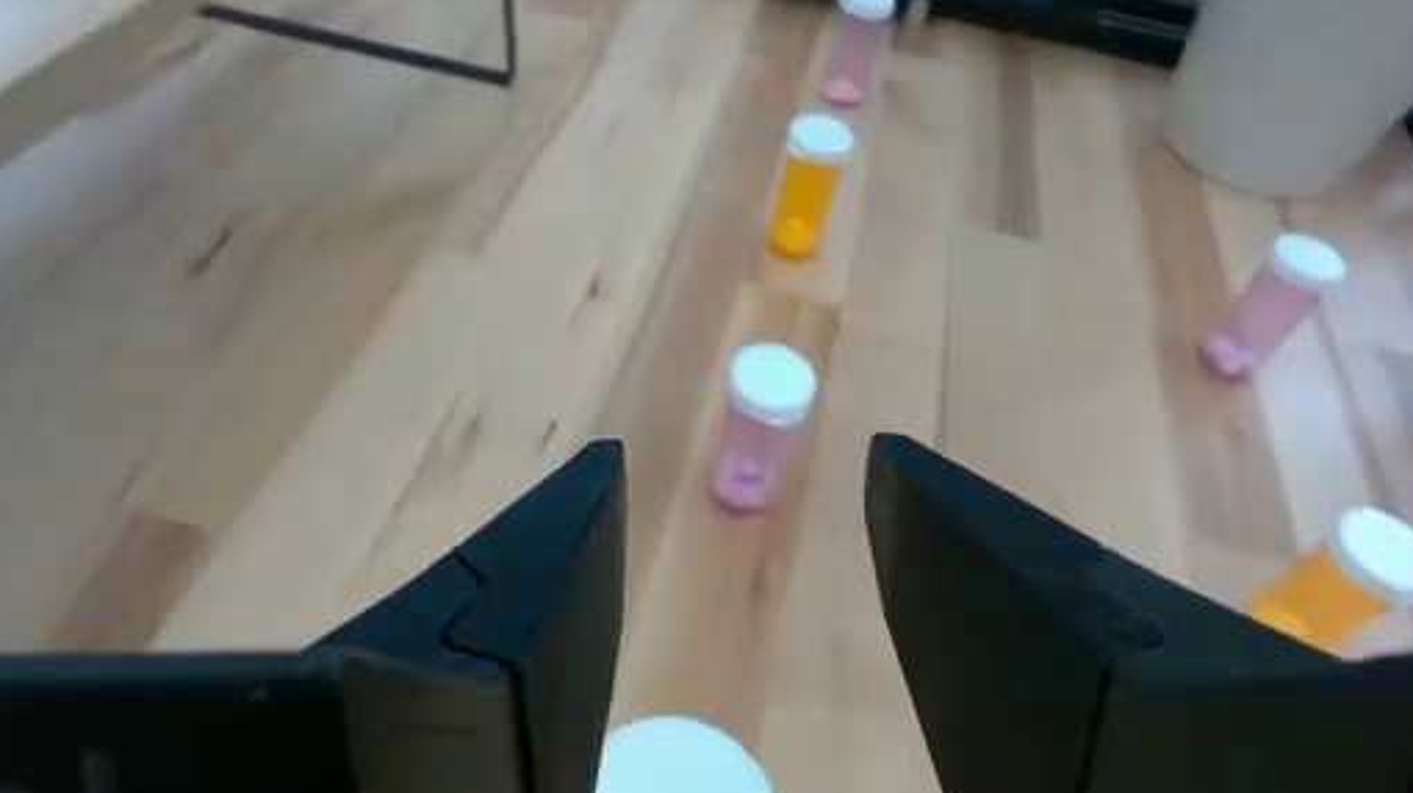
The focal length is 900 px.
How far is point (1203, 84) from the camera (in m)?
0.48
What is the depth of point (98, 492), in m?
0.29
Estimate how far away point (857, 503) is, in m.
0.32
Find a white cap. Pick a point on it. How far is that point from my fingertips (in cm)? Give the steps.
Where the fingertips would meet: pixel (746, 478), depth ≈ 11.0 cm
White cap: pixel (774, 384), depth ≈ 27.0 cm
Forward = object depth - fingertip depth = 27.0 - 11.0 = 16.0 cm
Right of the fingertips ≈ 2.3 cm
Down from the fingertips ≈ 0.0 cm
Distance = √(forward² + right² + down²) = √(16.0² + 2.3² + 0.0²) = 16.2 cm
